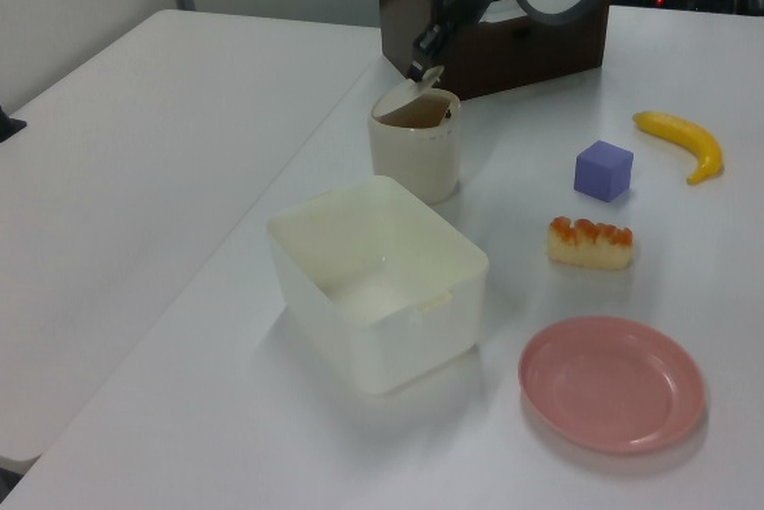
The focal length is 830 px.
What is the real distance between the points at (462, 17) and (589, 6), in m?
0.203
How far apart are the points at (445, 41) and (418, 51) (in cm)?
4.1
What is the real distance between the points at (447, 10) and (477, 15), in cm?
4.1
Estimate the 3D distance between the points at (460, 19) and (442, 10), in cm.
2.6
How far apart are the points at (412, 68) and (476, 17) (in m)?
0.133
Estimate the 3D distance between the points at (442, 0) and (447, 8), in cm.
1.3
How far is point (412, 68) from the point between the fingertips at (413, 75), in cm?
2.3
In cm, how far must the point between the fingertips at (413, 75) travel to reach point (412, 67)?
2.5
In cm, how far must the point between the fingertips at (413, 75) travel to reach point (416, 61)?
3.5
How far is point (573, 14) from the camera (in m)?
0.923
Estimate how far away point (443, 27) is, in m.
1.089
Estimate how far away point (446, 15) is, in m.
1.077
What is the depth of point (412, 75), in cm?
118.4
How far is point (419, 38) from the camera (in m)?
1.093
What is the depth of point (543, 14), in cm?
92.8
